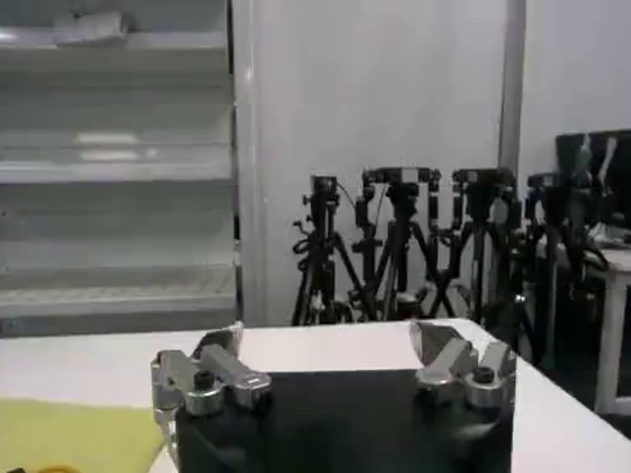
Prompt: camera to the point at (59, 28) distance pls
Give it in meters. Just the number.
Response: 1.121

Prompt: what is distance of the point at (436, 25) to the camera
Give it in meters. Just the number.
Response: 1.748

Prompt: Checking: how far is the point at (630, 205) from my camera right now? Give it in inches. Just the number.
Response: 59.4

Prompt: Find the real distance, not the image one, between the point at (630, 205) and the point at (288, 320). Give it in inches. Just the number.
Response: 53.5

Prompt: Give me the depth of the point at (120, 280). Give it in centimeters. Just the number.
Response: 135.9

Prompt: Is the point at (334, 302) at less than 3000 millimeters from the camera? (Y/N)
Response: Y

